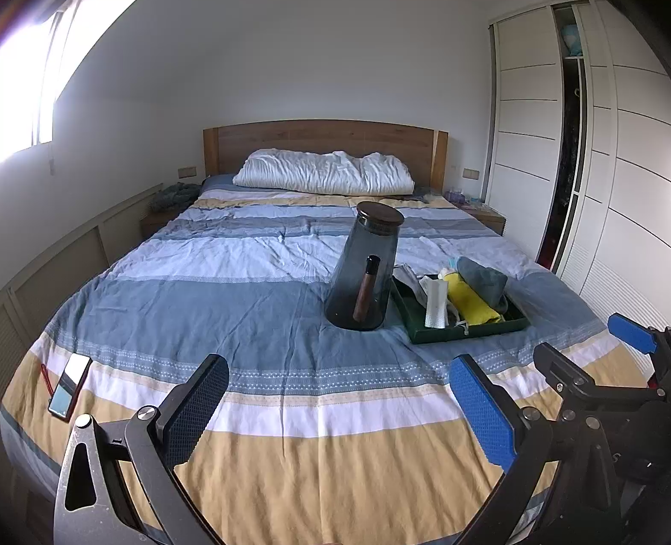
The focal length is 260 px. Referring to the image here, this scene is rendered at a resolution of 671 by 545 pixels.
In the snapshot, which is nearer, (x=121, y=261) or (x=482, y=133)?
(x=121, y=261)

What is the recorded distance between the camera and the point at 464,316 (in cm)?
52.9

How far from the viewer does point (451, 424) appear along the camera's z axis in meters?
0.322

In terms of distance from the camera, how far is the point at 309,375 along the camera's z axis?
40.7 centimetres

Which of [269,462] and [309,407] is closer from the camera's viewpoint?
[269,462]

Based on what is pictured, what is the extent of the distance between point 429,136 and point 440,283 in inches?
66.34

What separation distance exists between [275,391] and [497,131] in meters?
2.401

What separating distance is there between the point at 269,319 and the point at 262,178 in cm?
113.8

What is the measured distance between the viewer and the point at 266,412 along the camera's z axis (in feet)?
1.112

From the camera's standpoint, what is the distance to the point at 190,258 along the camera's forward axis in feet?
2.509

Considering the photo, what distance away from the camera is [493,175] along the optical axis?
6.045 feet

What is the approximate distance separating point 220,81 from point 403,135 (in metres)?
1.446

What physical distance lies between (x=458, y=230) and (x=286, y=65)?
5.462ft

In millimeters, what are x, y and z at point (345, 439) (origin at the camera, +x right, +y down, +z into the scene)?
(13, 225, 308)

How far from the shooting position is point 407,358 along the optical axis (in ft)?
1.459

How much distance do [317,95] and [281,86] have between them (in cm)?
27.3

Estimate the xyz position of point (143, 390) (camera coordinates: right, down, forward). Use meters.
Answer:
(-0.329, 0.196, 0.330)

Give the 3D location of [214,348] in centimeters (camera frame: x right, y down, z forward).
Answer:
(-22.7, 13.9, 44.3)

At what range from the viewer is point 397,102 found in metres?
1.677

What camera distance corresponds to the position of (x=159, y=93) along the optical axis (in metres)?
1.400

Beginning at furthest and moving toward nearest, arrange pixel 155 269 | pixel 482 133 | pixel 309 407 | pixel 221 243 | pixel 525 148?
pixel 482 133 → pixel 525 148 → pixel 221 243 → pixel 155 269 → pixel 309 407

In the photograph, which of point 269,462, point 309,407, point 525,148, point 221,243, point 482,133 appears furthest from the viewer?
point 482,133

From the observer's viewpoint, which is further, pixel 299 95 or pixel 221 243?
pixel 299 95
